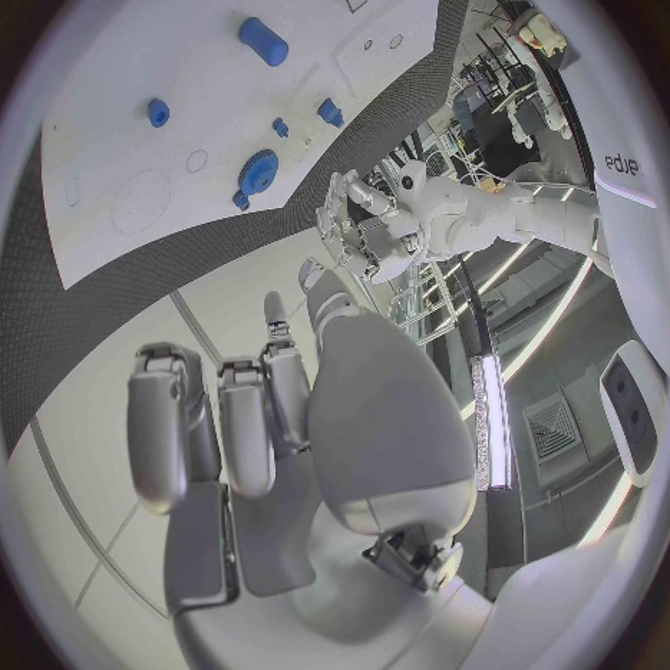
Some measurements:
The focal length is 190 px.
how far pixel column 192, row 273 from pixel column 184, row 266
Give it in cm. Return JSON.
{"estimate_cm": 3.9}
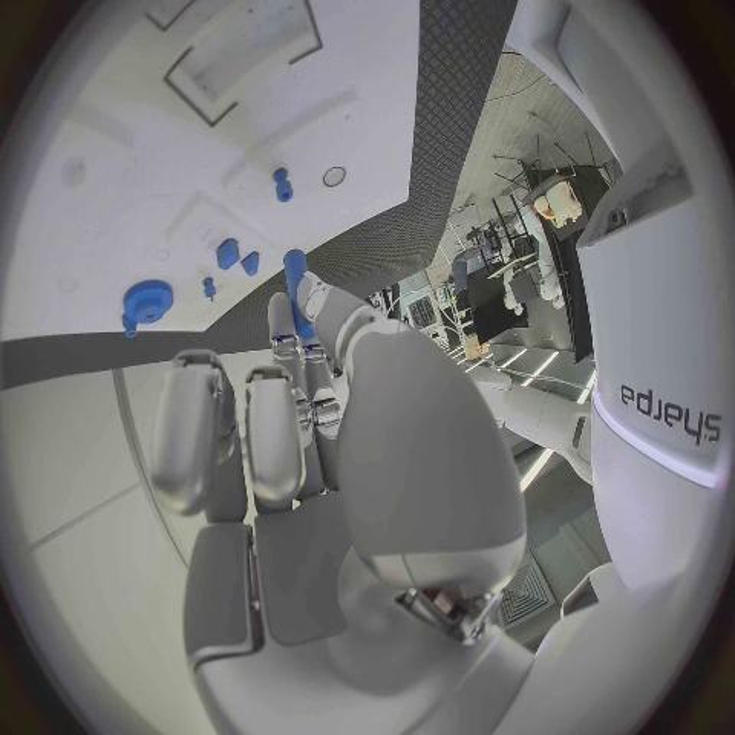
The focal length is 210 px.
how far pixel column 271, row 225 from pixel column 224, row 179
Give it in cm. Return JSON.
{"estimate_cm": 7.1}
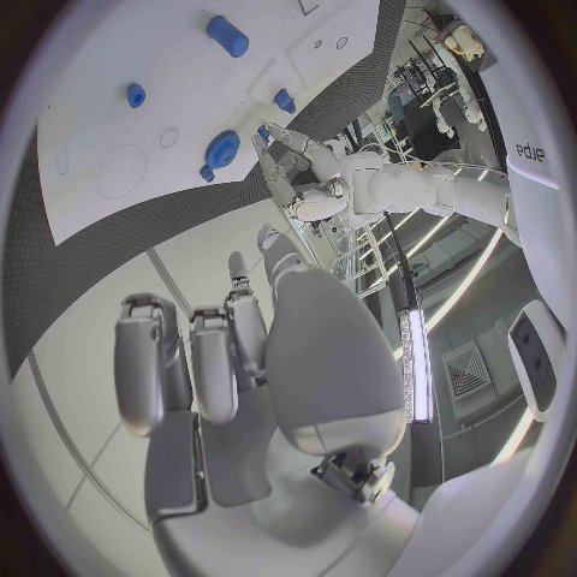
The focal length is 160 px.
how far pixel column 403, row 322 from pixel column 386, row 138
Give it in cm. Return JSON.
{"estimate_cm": 372.3}
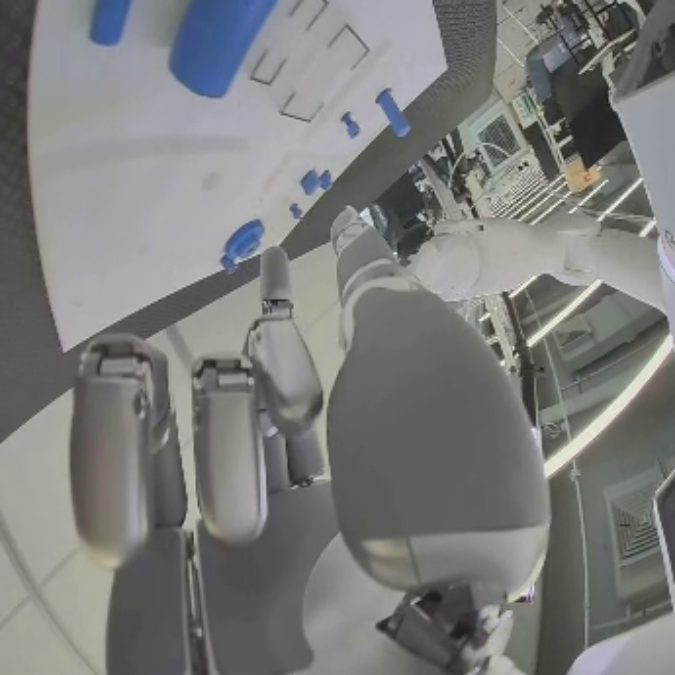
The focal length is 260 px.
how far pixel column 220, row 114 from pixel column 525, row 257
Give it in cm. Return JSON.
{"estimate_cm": 46.1}
